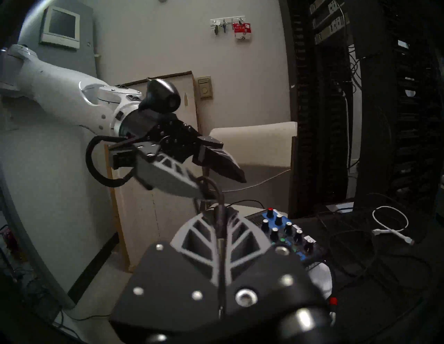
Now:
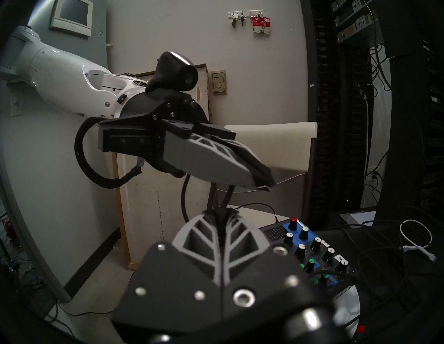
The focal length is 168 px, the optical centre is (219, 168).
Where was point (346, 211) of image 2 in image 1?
[332, 202]
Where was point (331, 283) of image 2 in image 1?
[300, 258]
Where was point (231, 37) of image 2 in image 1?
[214, 44]
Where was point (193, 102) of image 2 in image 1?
[180, 123]
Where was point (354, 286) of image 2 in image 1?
[324, 264]
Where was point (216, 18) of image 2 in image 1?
[199, 26]
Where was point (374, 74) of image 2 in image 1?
[352, 71]
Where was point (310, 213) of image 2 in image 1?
[297, 206]
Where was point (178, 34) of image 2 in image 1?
[163, 42]
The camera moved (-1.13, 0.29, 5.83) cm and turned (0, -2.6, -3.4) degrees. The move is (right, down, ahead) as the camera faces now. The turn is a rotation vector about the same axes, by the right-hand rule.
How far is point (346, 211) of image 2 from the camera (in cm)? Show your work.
In image 1: (332, 202)
Lens distortion: too large to triangulate
Estimated depth ≈ 94.9 cm
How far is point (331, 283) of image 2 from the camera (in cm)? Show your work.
In image 1: (300, 258)
Lens distortion: too large to triangulate
Estimated depth ≈ 17.4 cm
